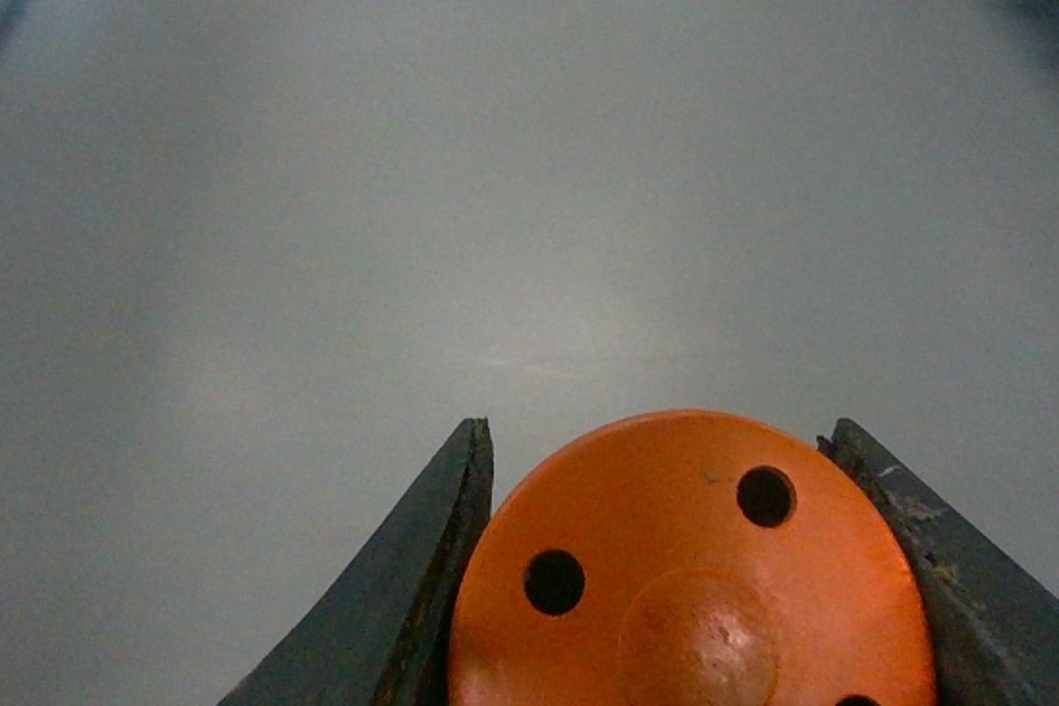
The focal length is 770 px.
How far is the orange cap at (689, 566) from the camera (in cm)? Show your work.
Real size ≈ 4.4 cm
Edges: (469, 566), (907, 566)
Apparent size = 907 - 469 = 438 px
Distance from the camera = focal length × real size / apparent size = 770 × 4.4 / 438 = 7.7 cm
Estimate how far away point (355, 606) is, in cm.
6.4
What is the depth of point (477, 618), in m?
0.072
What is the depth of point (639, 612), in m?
0.071
